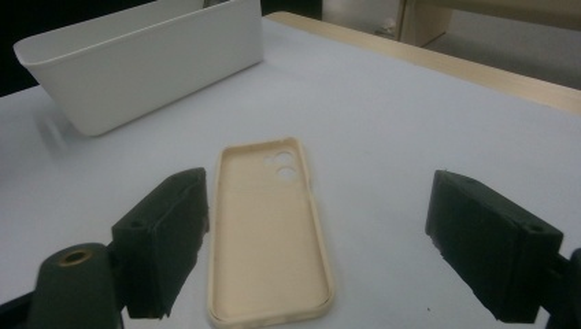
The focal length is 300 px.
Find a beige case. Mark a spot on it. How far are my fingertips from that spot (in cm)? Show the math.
Where the fingertips would meet: at (313, 181), depth ≈ 11.2 cm
Beige case: at (269, 283), depth ≈ 20.0 cm
Ahead = object depth - fingertip depth = 20.0 - 11.2 = 8.8 cm
Right of the fingertips ≈ -2.3 cm
Down from the fingertips ≈ 7.4 cm
Total distance = √(ahead² + right² + down²) = √(8.8² + (-2.3)² + 7.4²) = 11.7 cm
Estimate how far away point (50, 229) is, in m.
0.25
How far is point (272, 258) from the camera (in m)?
0.21
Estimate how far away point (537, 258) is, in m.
0.06
